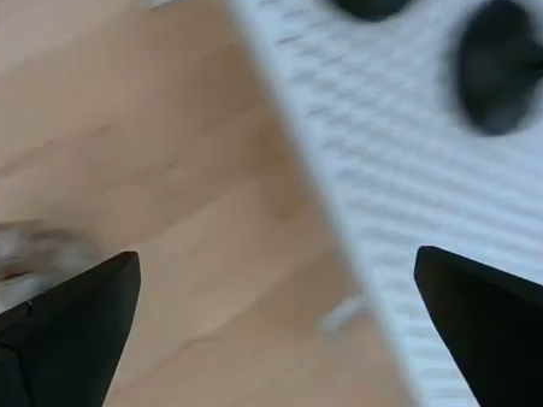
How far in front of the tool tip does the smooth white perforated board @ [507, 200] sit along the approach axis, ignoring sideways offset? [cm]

Depth-wise, along the approach, the smooth white perforated board @ [507, 200] lies in front of the fingers by 11.0 centimetres.

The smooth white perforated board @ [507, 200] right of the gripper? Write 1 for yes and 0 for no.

1

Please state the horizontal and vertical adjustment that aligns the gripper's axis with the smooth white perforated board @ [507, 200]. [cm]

The in-plane displacement from the gripper axis to the smooth white perforated board @ [507, 200] amounts to 14.2 centimetres to the right and 2.3 centimetres down.

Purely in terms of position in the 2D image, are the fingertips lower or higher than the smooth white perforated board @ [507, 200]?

The fingertips are lower in the 2D image.

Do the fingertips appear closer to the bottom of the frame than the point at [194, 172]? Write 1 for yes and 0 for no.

1.

